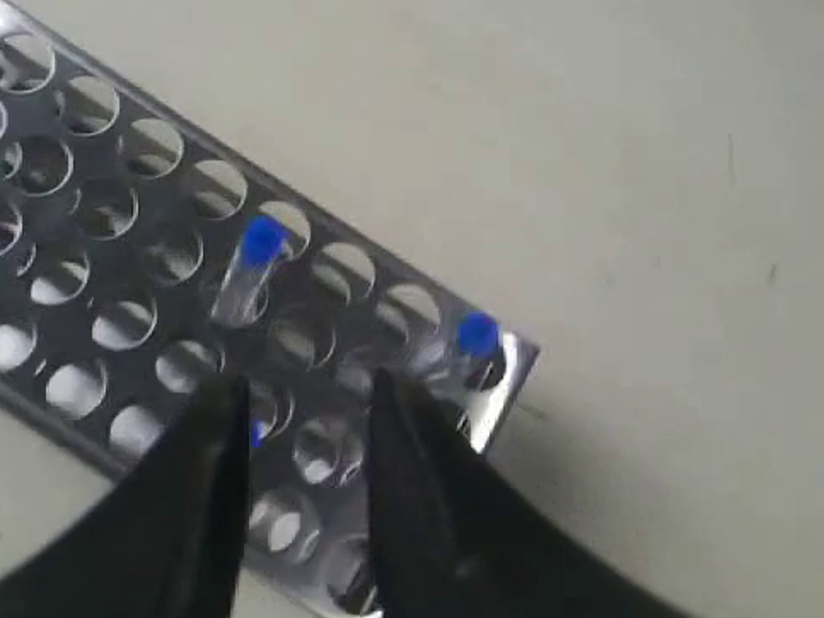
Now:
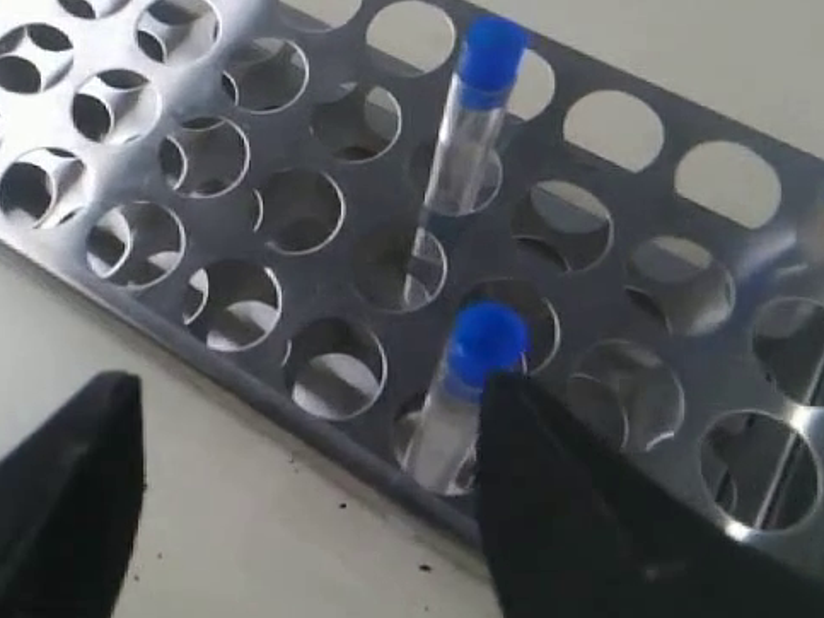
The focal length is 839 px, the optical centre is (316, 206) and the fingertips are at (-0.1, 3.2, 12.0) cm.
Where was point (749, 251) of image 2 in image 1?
[416, 360]
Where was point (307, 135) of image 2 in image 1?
[134, 259]
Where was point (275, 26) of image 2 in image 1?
[115, 169]
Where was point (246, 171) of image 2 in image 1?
[86, 284]
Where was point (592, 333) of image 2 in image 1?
[313, 411]
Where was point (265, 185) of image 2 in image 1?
[98, 293]
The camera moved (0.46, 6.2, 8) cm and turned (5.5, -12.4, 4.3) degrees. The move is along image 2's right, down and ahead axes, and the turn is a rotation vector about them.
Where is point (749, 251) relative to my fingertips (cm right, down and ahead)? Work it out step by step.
In image 1: (416, 360)
Lens distortion: small
Without the rotation = (416, 360) rotated by (-5.5, 12.4, -4.3) degrees = (628, 440)
Disparity in y = 440 - 251 = 189 px
Pixels from centre = 440 - 206 = 234 px
Depth = (focal length × move down - pixels from centre × move ahead) / disparity = (839 × 6.2 - 234 × 8) / 189 = (5201.8 - 1872) / 189 = 3329.8 / 189 = 17.6 cm
Right of the camera = (x - centre x) × depth / focal length = (749 - 316) × 17.6 / 839 = 9.1 cm
Down from the camera = (y - centre y) × depth / focal length = (251 - 206) × 17.6 / 839 = 0.9 cm
Offset = (right, down, depth) - fingertips = (9.1, 0.9, 17.6) - (-0.1, 3.2, 12.0) = (9.2, -2.3, 5.6) cm
Is that point where the fingertips would close? no
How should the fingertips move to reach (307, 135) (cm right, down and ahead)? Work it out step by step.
In image 1: (134, 259)
Lens distortion: small
Without the rotation = (134, 259) rotated by (-5.5, 12.4, -4.3) degrees = (325, 345)
Disparity in y = 345 - 135 = 210 px
Pixels from centre = 345 - 206 = 139 px
Depth = (focal length × move down - pixels from centre × move ahead) / disparity = (839 × 6.2 - 139 × 8) / 210 = (5201.8 - 1112) / 210 = 4089.8 / 210 = 19.5 cm
Right of the camera = (x - centre x) × depth / focal length = (307 - 316) × 19.5 / 839 = -0.2 cm
Down from the camera = (y - centre y) × depth / focal length = (135 - 206) × 19.5 / 839 = -1.7 cm
Offset = (right, down, depth) - fingertips = (-0.2, -1.7, 19.5) - (-0.1, 3.2, 12.0) = (-0.1, -4.9, 7.5) cm
Is that point where the fingertips would close? no
